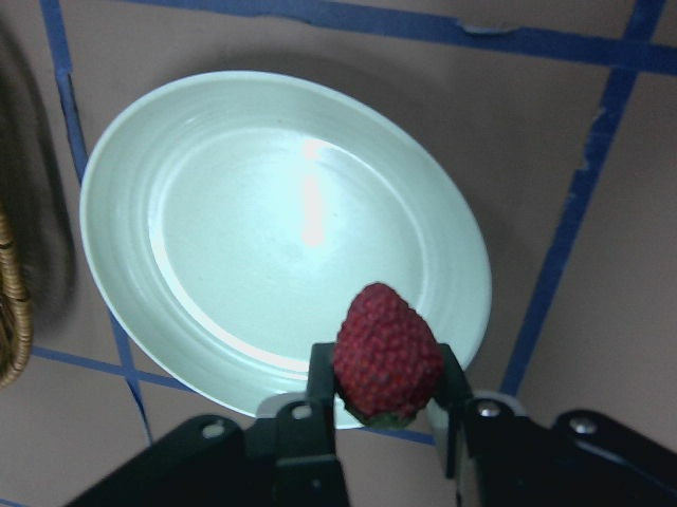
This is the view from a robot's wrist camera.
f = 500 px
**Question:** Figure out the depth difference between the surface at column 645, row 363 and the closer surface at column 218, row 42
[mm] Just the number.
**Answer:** 40

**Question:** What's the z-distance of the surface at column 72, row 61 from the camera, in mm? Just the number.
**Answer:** 224

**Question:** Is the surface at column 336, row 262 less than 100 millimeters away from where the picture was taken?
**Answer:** nope

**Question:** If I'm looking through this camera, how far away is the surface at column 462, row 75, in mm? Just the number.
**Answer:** 193

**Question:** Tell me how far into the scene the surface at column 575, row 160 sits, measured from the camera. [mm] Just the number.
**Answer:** 201

